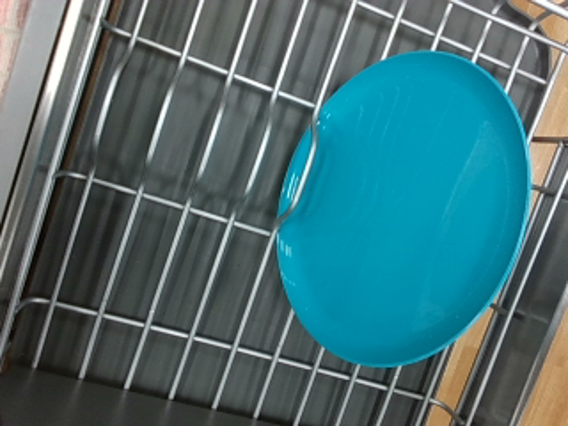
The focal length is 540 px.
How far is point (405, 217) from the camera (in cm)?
30.6
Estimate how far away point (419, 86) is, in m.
0.309
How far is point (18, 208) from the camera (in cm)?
27.2
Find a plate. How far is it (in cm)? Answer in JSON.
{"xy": [400, 242], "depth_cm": 30.5}
